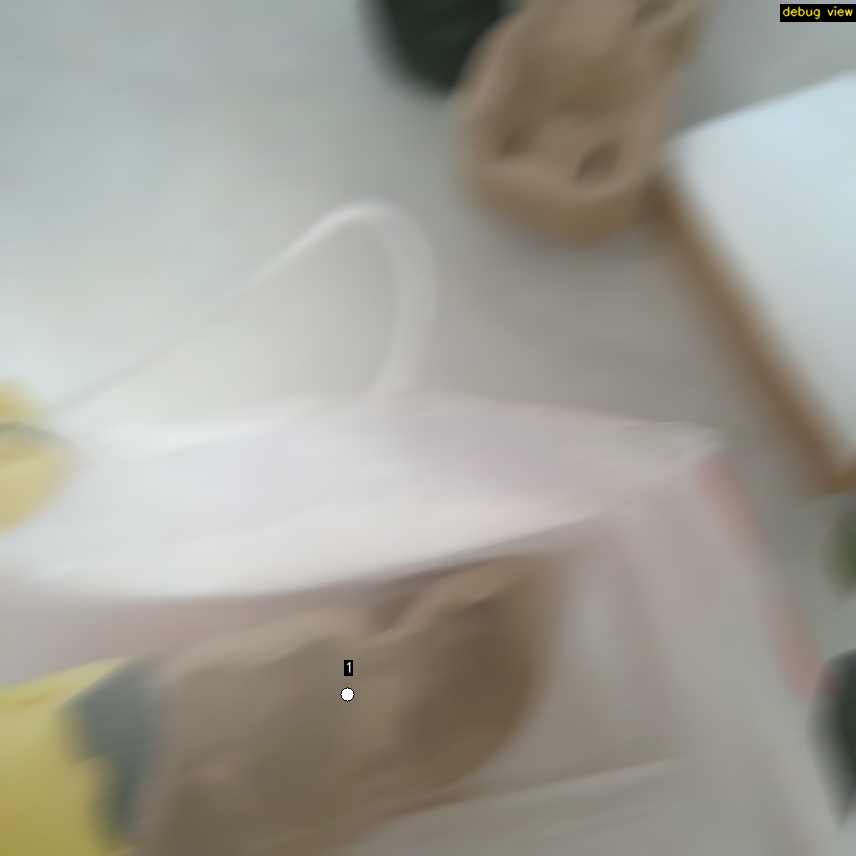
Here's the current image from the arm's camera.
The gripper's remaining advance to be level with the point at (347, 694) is 14.0 cm.
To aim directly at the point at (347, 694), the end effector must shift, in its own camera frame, down.
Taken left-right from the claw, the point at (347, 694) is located 5.7 cm to the left.
